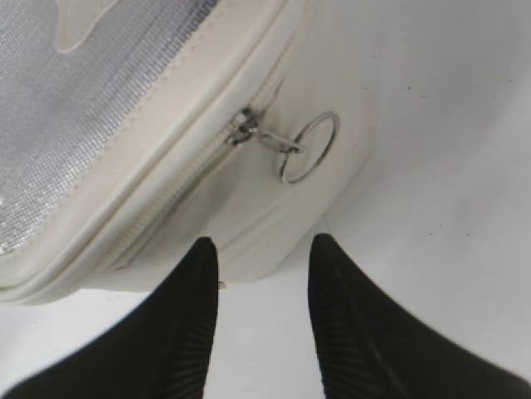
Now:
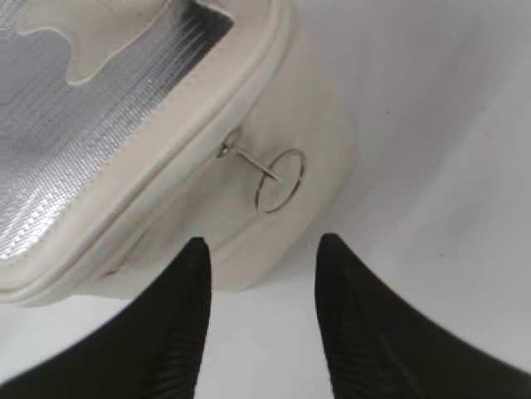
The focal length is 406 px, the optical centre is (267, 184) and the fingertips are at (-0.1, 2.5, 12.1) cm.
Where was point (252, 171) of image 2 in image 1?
[276, 149]
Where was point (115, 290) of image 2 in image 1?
[128, 284]
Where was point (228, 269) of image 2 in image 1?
[247, 260]
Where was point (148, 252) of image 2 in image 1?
[165, 245]
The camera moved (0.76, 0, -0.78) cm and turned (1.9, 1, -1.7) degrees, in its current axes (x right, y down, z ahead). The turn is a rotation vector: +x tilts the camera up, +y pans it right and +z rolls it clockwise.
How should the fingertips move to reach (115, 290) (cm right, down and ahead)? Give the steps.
Same point in image 1: (128, 284)
Lens distortion: small
Corrected for the turn = (128, 284) rotated by (-1.9, -1, 1.7) degrees = (116, 295)
Disparity in y = 295 - 290 = 5 px, too small to triangulate
Depth by eye ≈ 15.2 cm
Right of the camera = (x - centre x) * depth / focal length = (115 - 267) * 15.2 / 406 = -5.7 cm
Down from the camera = (y - centre y) * depth / focal length = (290 - 184) * 15.2 / 406 = 4.0 cm
Offset = (right, down, depth) - fingertips = (-5.7, 4.0, 15.2) - (-0.1, 2.5, 12.1) = (-5.6, 1.5, 3.1) cm
Is that point where the fingertips would close? no
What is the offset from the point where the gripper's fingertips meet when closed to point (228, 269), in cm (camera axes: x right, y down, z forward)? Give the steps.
Same point in image 1: (247, 260)
Lens distortion: small
Corrected for the turn = (247, 260) rotated by (-1.9, -1, 1.7) degrees = (237, 273)
Disparity in x = 237 - 228 = 9 px, too small to triangulate
Depth by eye ≈ 20.9 cm
Right of the camera = (x - centre x) * depth / focal length = (228 - 267) * 20.9 / 406 = -2.0 cm
Down from the camera = (y - centre y) * depth / focal length = (269 - 184) * 20.9 / 406 = 4.4 cm
Offset = (right, down, depth) - fingertips = (-2.0, 4.4, 20.9) - (-0.1, 2.5, 12.1) = (-1.9, 1.9, 8.8) cm
Is that point where the fingertips would close? no
